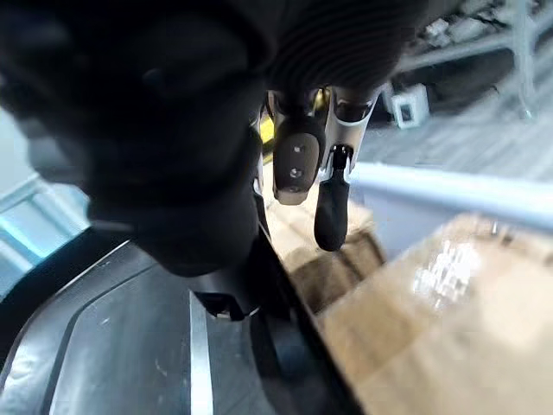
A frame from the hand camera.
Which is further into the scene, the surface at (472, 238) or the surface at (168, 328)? the surface at (168, 328)
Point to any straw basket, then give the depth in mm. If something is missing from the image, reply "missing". missing
